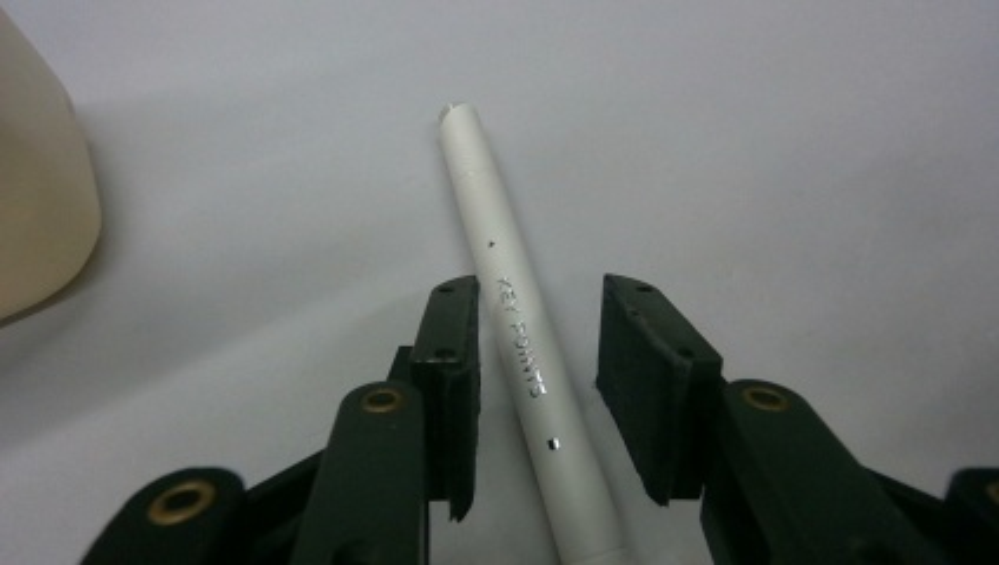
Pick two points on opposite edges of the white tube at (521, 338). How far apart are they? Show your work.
Real span ≈ 1.1 cm
Edge pixels: (499, 345), (551, 329)
Span in the image = √((551 - 499)² + (345 - 329)²) = 54 px
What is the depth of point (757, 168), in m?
0.152
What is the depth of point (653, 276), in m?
0.131
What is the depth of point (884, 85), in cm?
17.2
